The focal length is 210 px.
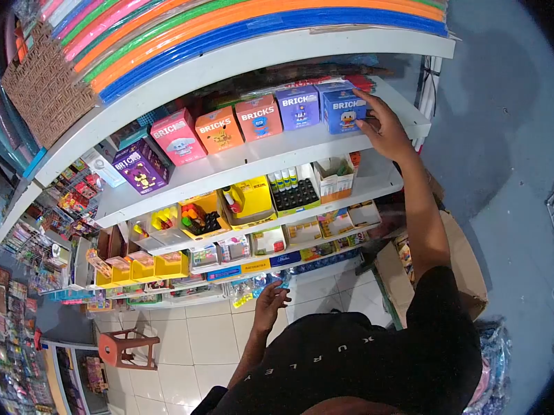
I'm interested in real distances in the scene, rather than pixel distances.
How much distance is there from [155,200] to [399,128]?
1.730ft

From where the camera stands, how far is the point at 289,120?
0.411 metres

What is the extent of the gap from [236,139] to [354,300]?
1.354 meters

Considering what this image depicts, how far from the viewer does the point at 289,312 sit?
1.350m

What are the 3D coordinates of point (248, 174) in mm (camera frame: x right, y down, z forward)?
(-58, -67, 427)

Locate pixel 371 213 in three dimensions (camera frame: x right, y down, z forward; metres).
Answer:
(0.413, 0.023, 0.872)

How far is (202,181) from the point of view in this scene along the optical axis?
0.419 m

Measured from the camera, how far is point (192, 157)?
0.433 m

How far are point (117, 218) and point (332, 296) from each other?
1.355 meters

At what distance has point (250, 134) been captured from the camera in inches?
16.55

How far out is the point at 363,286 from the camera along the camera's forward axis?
1311 millimetres

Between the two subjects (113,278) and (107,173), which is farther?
(113,278)

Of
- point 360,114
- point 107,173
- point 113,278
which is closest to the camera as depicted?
point 360,114

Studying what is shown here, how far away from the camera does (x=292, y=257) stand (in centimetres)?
105.2

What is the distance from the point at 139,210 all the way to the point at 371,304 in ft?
4.829

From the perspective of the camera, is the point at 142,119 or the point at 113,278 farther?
the point at 113,278

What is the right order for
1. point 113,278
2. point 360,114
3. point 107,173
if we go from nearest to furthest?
point 360,114 → point 107,173 → point 113,278

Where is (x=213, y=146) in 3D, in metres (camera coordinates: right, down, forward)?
(-0.132, -0.129, 0.424)

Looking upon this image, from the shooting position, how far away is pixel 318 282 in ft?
4.709

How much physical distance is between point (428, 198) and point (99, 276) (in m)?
1.495

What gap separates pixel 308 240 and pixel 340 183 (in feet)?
1.241

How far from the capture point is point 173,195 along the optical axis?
16.90 inches

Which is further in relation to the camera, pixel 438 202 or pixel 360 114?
pixel 438 202
